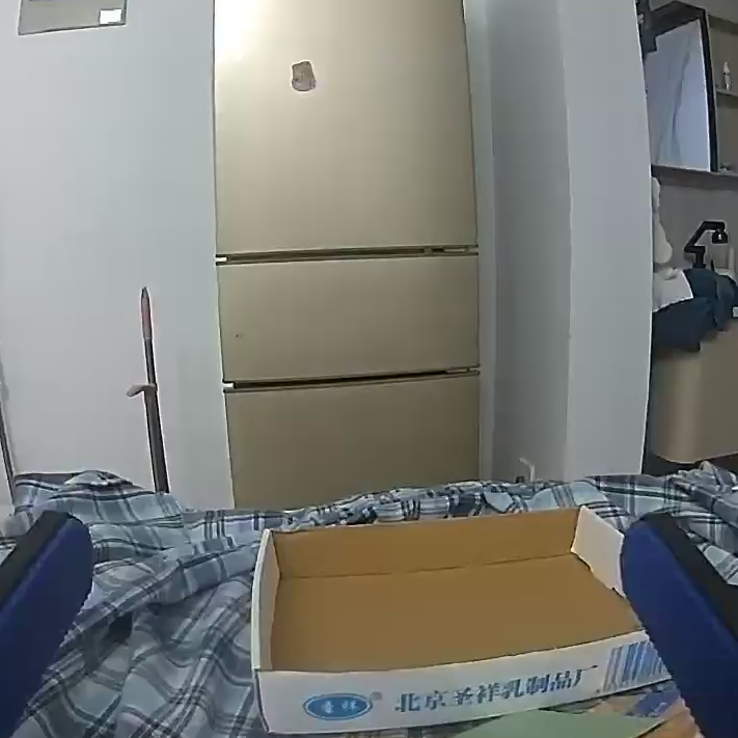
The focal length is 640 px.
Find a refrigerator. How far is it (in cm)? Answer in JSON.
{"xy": [344, 116], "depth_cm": 120.3}
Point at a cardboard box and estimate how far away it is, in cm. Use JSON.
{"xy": [464, 618], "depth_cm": 37.7}
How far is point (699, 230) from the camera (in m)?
1.805
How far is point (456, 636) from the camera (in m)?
0.357
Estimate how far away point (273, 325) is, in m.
1.230
